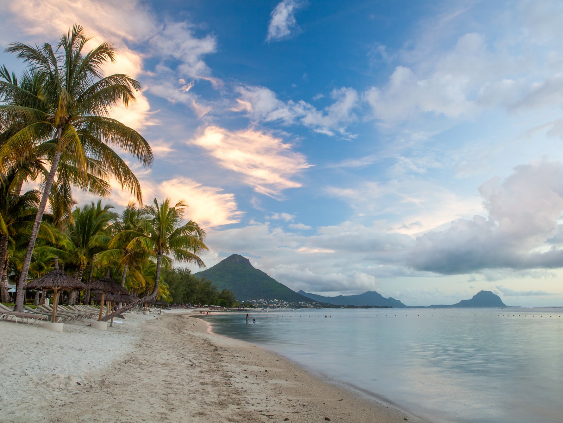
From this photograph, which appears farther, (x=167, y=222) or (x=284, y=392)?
(x=167, y=222)

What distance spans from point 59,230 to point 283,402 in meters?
15.9

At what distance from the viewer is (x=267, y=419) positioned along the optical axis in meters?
5.99

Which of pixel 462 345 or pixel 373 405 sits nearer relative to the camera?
pixel 373 405

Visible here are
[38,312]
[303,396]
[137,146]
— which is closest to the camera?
[303,396]

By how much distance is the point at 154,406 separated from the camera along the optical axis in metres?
5.87

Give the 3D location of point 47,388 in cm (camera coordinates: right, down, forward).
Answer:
(-382, 288, 589)

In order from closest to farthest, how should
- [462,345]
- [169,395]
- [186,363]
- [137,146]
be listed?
[169,395]
[186,363]
[137,146]
[462,345]

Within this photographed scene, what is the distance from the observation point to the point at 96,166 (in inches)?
561

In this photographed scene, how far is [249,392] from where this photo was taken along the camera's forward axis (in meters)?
7.85

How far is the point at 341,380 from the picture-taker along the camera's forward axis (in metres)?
11.7

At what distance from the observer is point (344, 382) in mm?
11480

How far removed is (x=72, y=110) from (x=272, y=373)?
11.6 m

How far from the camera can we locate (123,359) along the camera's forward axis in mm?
9617

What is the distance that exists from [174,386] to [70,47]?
12.8 metres

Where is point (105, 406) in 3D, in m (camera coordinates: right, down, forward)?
(-2.69, 2.98, 5.49)

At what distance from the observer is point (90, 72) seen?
13790 mm

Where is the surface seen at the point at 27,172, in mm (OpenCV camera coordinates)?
(-10773, -1642, 15327)

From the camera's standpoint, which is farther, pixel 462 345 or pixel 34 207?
pixel 462 345

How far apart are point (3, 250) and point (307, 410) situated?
15.8m

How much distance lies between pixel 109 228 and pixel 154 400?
23989 millimetres

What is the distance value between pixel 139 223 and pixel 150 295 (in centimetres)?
652

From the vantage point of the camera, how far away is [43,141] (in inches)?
567
